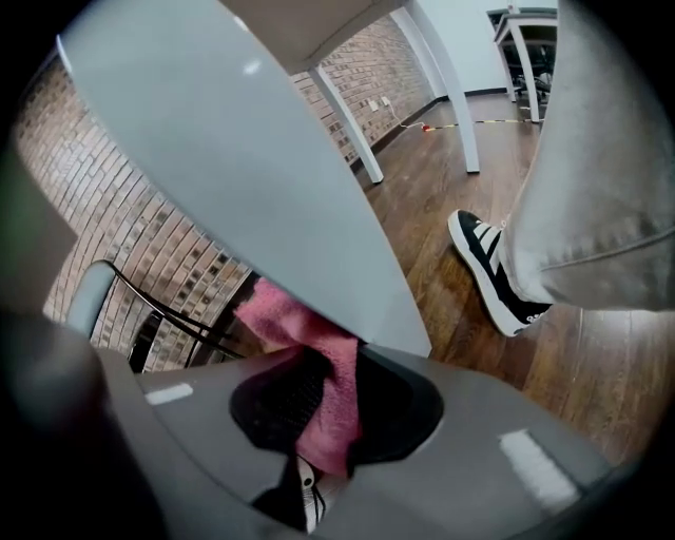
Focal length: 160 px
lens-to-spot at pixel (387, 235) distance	54.8cm
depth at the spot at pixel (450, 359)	24.4cm
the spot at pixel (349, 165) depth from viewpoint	106.1cm
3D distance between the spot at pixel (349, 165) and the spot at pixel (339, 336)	124.5cm
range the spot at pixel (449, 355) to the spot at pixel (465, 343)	3.9cm
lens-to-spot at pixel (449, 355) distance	24.9cm
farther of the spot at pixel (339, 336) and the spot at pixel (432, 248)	the spot at pixel (432, 248)
